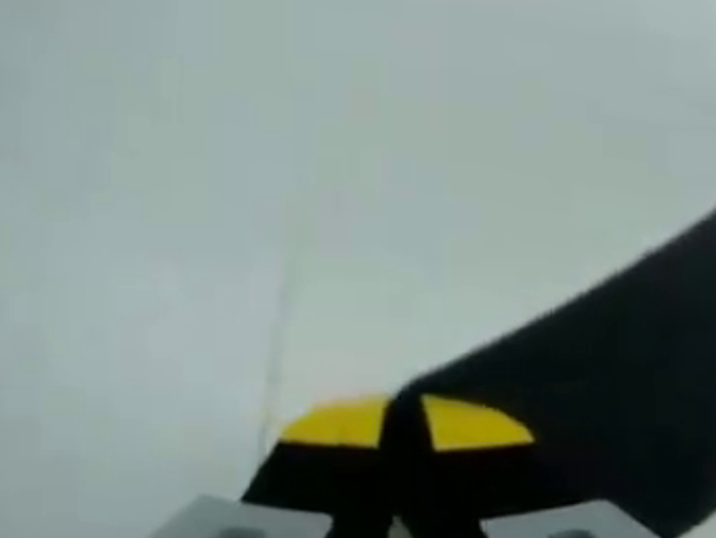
Quick check: how far is the grey sleeve at (679, 328) from the point at (360, 370)?
About 11.2 cm
please estimate depth for the point at (664, 297)
About 13.6 cm
If I'm looking through this camera, how far away is the grey sleeve at (679, 328)?
About 12.8 cm
Does the point at (698, 154) fall at a range of less than 8 cm from the camera?
No
How far are the point at (511, 215) and the point at (664, 297) from each other?
About 6.8 cm
